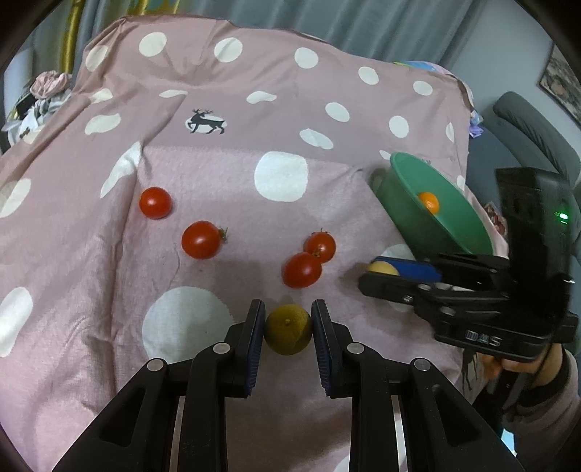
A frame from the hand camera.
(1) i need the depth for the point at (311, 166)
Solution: 0.263 m
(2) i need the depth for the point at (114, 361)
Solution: 0.093 m
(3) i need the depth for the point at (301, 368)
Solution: 0.143 m
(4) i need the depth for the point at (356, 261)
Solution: 0.213 m
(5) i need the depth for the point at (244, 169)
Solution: 0.230 m
